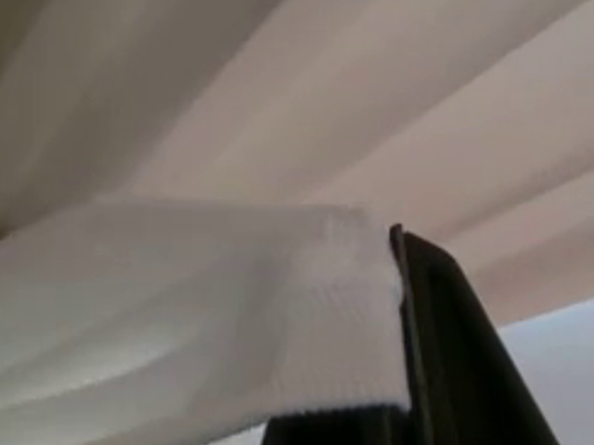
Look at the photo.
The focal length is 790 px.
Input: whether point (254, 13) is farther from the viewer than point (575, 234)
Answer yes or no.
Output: No.
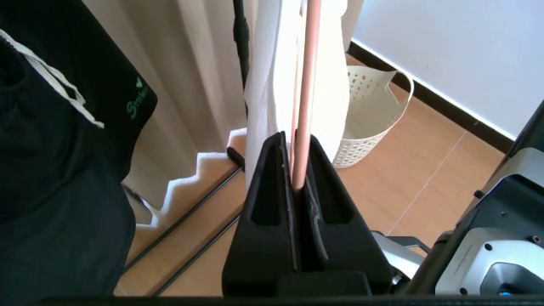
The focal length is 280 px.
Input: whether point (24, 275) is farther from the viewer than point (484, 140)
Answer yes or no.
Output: No.
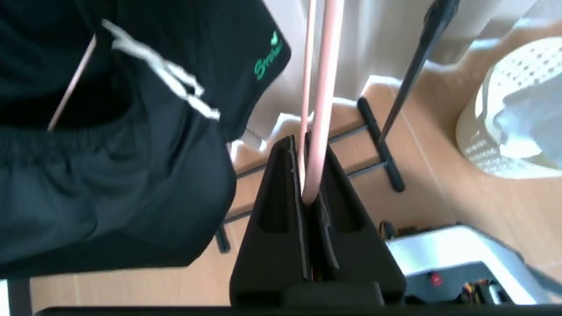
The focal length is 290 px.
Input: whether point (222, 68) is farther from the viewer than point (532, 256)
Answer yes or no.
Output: No.
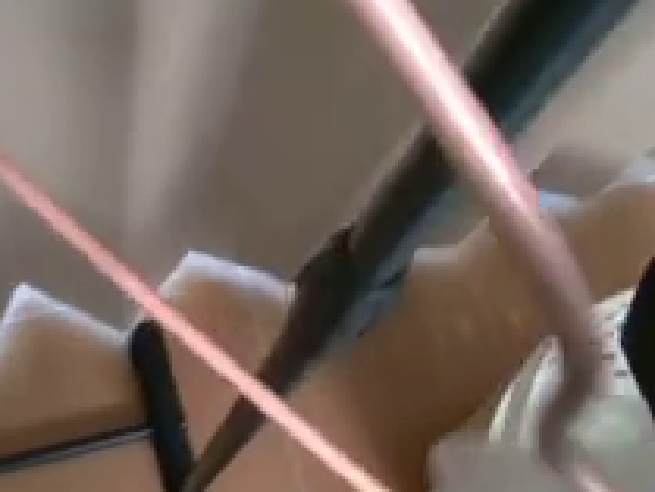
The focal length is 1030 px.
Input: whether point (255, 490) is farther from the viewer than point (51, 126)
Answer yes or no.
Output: Yes.
